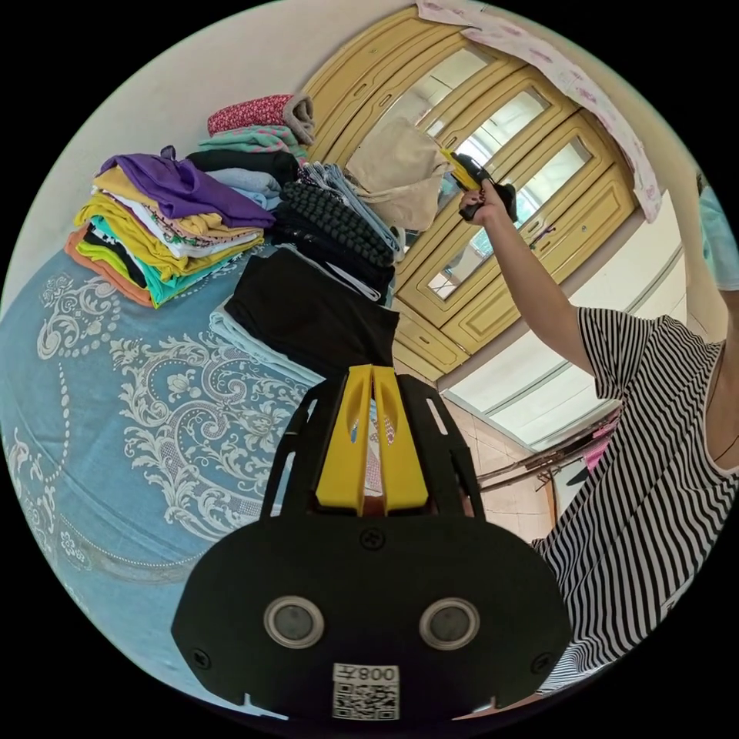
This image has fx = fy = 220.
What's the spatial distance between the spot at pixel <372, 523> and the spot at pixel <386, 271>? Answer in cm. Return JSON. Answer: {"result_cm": 71.7}
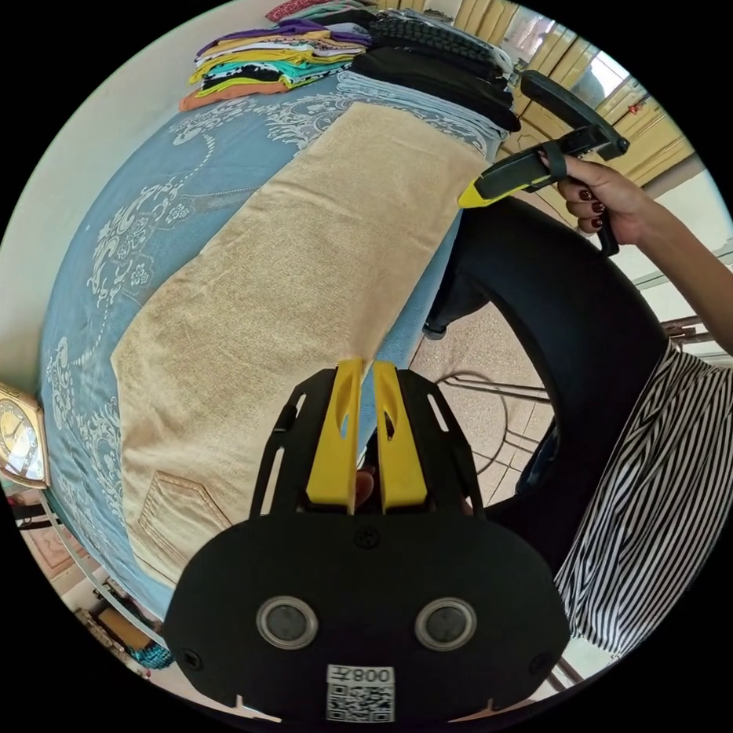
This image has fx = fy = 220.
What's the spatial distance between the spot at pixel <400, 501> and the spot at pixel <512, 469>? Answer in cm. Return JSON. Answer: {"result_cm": 101.6}
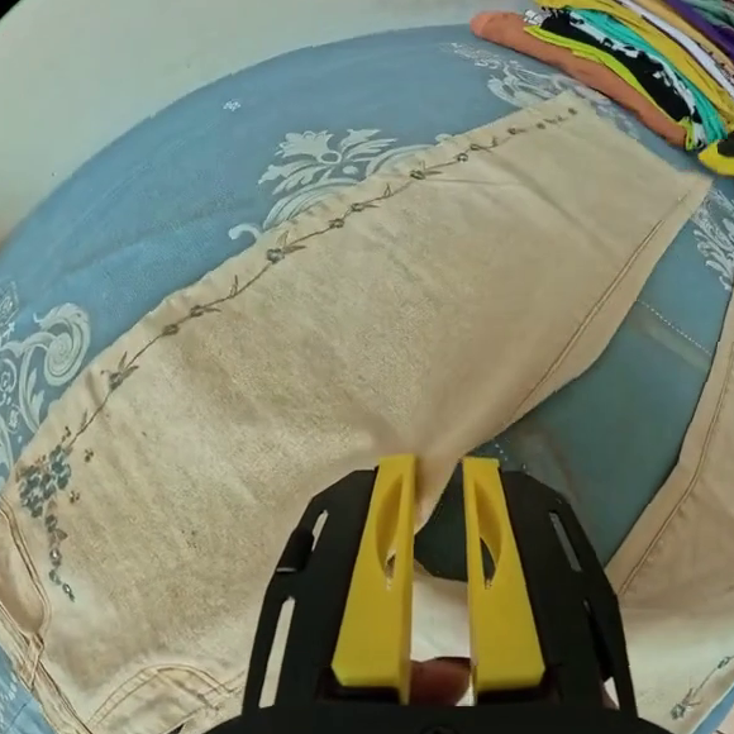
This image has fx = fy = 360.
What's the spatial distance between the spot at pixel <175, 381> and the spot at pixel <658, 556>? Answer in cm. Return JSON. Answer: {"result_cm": 32.1}
